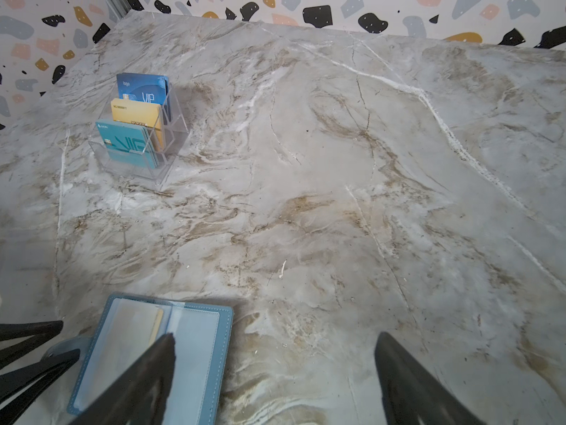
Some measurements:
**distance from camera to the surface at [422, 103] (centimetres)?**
31.7 cm, roughly.

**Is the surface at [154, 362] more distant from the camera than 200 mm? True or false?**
false

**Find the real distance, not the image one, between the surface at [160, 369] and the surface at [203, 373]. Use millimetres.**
150 mm or so.

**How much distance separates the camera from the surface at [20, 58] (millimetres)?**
Roughly 482 mm.

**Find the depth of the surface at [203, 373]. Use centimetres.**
It's about 20.7 cm away.

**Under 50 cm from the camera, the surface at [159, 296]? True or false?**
true

